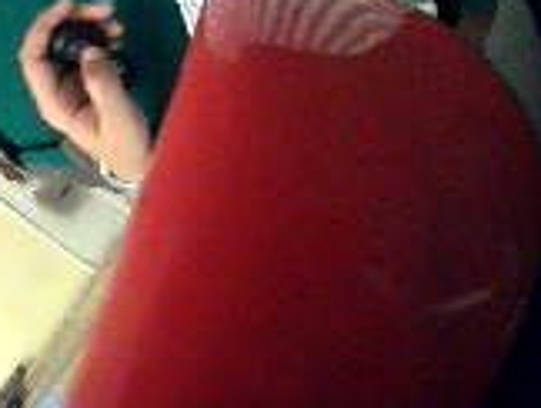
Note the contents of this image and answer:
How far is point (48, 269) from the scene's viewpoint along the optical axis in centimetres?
178.9

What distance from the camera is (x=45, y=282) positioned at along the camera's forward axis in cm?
175.8

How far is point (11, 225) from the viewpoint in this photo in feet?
5.026

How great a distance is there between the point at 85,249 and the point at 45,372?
125.8 centimetres

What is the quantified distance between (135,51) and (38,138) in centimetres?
46.5

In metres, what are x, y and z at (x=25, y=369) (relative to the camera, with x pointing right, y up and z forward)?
(-1.907, -1.777, 1.499)

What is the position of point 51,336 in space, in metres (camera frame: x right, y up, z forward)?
(-1.814, -1.433, 1.772)

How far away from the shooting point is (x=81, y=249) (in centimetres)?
199.7

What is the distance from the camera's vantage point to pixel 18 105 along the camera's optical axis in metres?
0.319

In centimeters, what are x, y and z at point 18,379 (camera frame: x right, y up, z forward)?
(-185.4, -181.4, 137.2)

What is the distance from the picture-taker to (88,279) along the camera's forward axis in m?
2.076

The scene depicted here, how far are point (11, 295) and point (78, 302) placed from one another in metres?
0.661

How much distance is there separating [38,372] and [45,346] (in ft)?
0.997

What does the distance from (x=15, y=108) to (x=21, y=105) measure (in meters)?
0.048

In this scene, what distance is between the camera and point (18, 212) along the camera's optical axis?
61.08 inches

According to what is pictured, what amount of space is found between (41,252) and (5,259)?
0.373 m

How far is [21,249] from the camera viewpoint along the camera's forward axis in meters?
1.602

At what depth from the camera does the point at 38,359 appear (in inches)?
63.02
